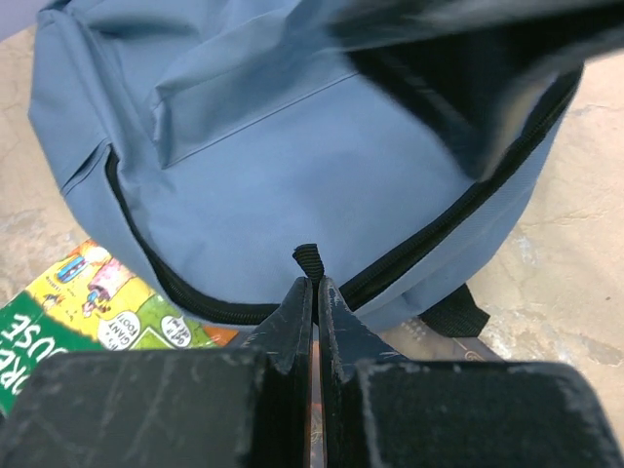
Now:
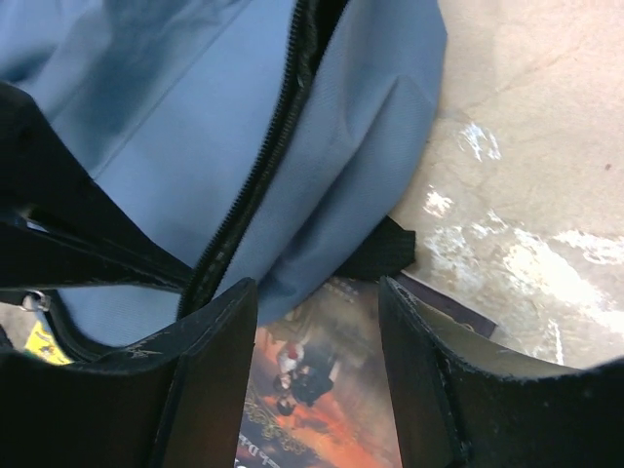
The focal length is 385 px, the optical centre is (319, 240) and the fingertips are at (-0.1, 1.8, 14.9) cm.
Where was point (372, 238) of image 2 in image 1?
[454, 301]
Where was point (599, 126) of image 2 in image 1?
[605, 269]
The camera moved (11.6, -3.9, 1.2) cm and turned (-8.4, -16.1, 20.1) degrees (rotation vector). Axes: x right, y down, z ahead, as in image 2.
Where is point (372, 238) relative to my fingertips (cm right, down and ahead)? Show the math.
In image 1: (454, 301)
Lens distortion: small
Without the rotation = (454, 301) rotated by (8.4, 16.1, -20.1) degrees = (595, 171)
Disparity in x = 595 - 372 = 223 px
Pixels from centre = 595 - 319 = 276 px
Depth = (focal length * move right - pixels from centre * move ahead) / disparity = (385 * 11.6 - 276 * 1.2) / 223 = (4466 - 331.2) / 223 = 4134.8 / 223 = 18.5 cm
Right of the camera = (x - centre x) * depth / focal length = (372 - 319) * 18.5 / 385 = 2.5 cm
Down from the camera = (y - centre y) * depth / focal length = (238 - 240) * 18.5 / 385 = -0.1 cm
Offset = (right, down, depth) - fingertips = (2.5, -0.1, 18.5) - (-0.1, 1.8, 14.9) = (2.6, -1.9, 3.6) cm
Would closing now pinch that exact spot? no
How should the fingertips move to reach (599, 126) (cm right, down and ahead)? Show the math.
In image 1: (605, 269)
Lens distortion: small
Without the rotation = (605, 269) rotated by (8.4, 16.1, -20.1) degrees = (810, 54)
Disparity in x = 810 - 599 = 211 px
Pixels from centre = 810 - 319 = 491 px
Depth = (focal length * move right - pixels from centre * move ahead) / disparity = (385 * 11.6 - 491 * 1.2) / 211 = (4466 - 589.2) / 211 = 3876.8 / 211 = 18.4 cm
Right of the camera ~ 13.6 cm
Down from the camera ~ -5.5 cm
Offset = (right, down, depth) - fingertips = (13.6, -5.5, 18.4) - (-0.1, 1.8, 14.9) = (13.7, -7.3, 3.5) cm
Would closing now pinch that exact spot? no
